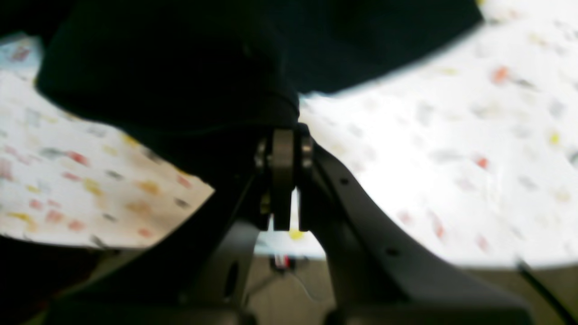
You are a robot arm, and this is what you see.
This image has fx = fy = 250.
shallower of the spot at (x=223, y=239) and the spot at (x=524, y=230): the spot at (x=223, y=239)
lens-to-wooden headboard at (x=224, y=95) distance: no wooden headboard visible
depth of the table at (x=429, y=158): 170 millimetres
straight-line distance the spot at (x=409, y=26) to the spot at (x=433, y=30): 15 millimetres
